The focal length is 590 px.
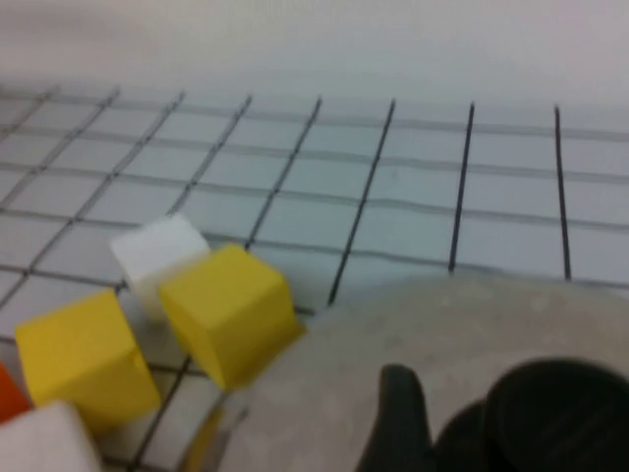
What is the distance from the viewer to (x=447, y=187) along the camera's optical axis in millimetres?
316

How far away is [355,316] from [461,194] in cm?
11.1

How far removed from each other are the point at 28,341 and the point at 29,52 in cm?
29.4

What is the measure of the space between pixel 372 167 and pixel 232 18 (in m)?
0.133

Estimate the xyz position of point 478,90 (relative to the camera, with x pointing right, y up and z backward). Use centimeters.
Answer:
(10.1, 9.6, -36.6)

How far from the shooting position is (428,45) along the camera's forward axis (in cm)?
35.4

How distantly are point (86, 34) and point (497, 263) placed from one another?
1.007 ft

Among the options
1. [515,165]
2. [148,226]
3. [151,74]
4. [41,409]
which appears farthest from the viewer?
[151,74]

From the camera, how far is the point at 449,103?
0.374 metres

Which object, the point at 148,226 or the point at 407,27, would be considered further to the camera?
the point at 407,27

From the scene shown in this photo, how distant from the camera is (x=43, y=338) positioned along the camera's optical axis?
20.7 cm

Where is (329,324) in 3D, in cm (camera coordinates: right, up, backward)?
(0.7, -2.9, -23.2)

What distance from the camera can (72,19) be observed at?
0.398 meters

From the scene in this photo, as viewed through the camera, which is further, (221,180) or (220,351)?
(221,180)

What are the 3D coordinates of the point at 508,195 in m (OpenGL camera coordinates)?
(0.101, 0.028, -0.308)

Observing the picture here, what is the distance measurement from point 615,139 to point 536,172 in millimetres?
60

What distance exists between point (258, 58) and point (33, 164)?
0.151 meters

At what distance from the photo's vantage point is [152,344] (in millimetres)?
246

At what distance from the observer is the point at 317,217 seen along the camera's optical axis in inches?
11.84

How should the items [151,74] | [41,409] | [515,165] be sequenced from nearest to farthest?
1. [41,409]
2. [515,165]
3. [151,74]

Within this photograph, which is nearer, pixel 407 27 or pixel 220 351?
pixel 220 351

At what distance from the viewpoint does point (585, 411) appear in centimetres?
12.4

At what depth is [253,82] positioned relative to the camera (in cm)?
39.7
